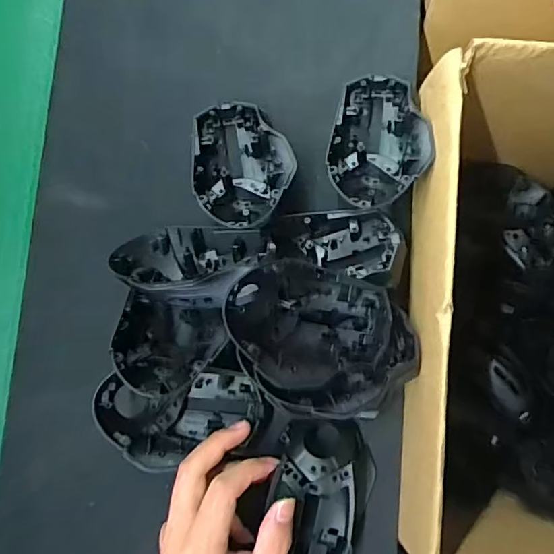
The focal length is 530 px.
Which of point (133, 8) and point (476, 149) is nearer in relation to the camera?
point (133, 8)

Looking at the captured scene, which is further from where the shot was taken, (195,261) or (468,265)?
(468,265)

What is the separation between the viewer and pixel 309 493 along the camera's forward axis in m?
0.366

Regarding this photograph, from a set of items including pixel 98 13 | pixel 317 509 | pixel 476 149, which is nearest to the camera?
pixel 317 509

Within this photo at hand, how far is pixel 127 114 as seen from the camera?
436 mm

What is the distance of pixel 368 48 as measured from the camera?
0.443m

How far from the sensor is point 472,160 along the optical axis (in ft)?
1.854

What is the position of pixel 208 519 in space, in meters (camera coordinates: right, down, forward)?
(-0.043, 0.151, 0.328)

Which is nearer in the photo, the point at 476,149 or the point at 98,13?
the point at 98,13

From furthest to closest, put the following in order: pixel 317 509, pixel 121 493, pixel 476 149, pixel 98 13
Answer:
pixel 476 149, pixel 98 13, pixel 121 493, pixel 317 509

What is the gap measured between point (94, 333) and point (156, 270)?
75 millimetres

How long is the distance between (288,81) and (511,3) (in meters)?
0.186

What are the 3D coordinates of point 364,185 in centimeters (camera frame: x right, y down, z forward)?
(6.9, -7.2, 41.6)

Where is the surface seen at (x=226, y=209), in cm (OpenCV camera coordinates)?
(-3.9, -5.2, 40.6)

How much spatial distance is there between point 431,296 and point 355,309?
0.052m

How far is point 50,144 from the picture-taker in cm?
43.2

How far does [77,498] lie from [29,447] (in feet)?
0.174

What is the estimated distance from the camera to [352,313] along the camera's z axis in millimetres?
359

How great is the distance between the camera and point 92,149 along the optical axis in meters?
0.428

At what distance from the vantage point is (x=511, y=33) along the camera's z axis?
43.6 centimetres

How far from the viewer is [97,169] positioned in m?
0.425

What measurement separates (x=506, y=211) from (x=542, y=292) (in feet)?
0.349

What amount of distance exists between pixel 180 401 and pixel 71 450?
0.093m
